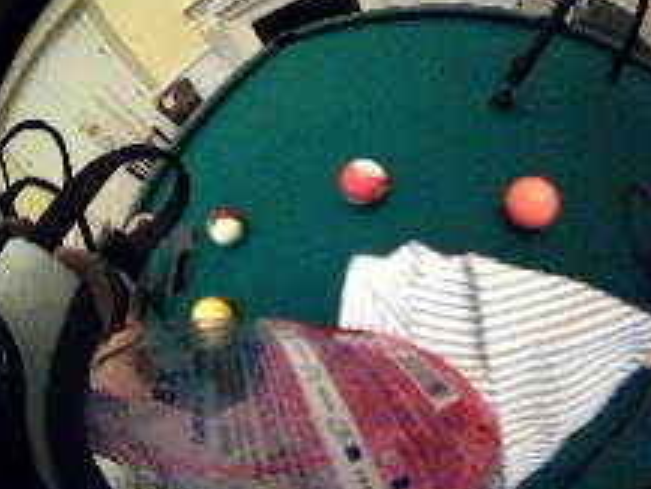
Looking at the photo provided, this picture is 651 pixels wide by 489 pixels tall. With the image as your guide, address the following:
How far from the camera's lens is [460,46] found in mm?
422

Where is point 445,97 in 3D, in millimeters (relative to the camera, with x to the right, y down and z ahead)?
(220, -279, 369)

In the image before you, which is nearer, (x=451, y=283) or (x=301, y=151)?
(x=451, y=283)

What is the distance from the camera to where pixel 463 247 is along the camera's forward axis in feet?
0.862

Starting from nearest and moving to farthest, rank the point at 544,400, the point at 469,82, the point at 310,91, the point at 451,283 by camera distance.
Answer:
the point at 544,400
the point at 451,283
the point at 469,82
the point at 310,91

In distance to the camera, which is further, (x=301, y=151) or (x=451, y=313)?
(x=301, y=151)

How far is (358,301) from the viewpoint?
27.2 centimetres

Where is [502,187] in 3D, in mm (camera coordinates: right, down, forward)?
(234, -74, 262)

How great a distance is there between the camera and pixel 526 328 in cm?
15.5

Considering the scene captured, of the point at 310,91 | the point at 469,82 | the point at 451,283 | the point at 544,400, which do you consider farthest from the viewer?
the point at 310,91

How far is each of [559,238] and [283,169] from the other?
0.471m

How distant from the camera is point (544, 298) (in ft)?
0.513

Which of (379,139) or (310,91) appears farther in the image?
(310,91)

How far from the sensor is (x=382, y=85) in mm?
460

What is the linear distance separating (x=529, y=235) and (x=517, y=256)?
3.3 centimetres

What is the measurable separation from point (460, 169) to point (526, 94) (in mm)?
253

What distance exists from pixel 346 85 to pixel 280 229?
399 millimetres

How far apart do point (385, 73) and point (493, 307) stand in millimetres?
556

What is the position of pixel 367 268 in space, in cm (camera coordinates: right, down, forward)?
(4.9, 2.8, 28.5)

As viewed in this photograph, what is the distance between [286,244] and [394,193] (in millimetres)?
183

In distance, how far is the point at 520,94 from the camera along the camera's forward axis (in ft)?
0.978

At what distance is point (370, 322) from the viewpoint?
25.4 centimetres

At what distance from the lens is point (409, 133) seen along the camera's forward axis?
36.8 cm
